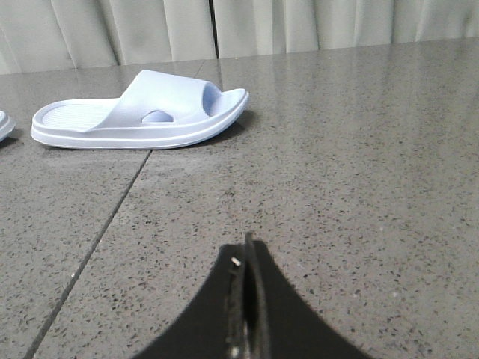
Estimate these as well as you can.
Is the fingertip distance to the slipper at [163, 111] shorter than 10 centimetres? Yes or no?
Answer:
no
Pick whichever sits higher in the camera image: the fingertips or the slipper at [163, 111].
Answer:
the slipper at [163, 111]
